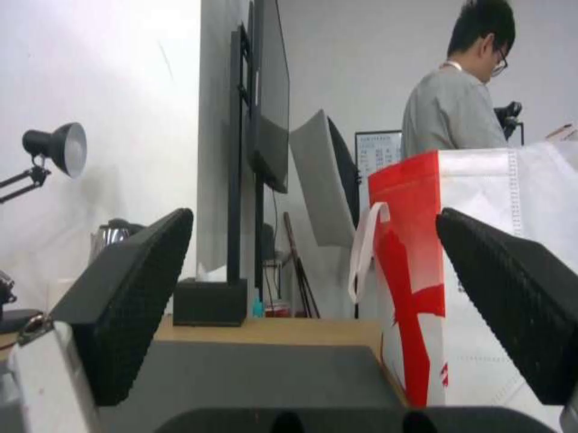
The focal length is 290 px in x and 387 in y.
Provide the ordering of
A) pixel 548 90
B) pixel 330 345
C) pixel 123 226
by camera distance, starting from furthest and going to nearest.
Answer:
1. pixel 548 90
2. pixel 123 226
3. pixel 330 345

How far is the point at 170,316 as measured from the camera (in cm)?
97.8

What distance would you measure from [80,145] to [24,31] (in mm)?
539

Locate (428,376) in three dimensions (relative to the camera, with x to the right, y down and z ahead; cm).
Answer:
(17.5, 15.0, 37.1)

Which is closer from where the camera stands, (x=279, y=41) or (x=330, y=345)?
(x=330, y=345)

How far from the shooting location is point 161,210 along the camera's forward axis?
99.3cm

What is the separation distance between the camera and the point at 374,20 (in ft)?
10.242

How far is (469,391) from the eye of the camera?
0.349 m

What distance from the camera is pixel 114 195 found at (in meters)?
1.004

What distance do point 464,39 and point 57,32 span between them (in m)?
1.549

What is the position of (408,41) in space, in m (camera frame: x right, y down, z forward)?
(1.231, -1.405, 3.055)

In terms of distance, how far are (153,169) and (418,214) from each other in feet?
2.933

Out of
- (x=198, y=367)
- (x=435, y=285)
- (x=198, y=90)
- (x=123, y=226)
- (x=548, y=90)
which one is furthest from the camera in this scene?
(x=548, y=90)

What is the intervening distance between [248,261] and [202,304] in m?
0.678

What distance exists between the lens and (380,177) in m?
0.456

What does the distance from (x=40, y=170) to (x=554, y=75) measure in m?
3.935

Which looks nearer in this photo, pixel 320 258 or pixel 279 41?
pixel 279 41

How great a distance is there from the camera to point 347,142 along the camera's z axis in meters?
3.092

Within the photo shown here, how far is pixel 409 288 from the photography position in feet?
1.315

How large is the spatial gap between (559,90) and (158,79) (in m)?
3.575

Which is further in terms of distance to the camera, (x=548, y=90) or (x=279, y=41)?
(x=548, y=90)

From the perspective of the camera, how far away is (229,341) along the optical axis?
2.439 ft

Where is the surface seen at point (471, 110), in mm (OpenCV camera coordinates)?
(622, -282, 1003)
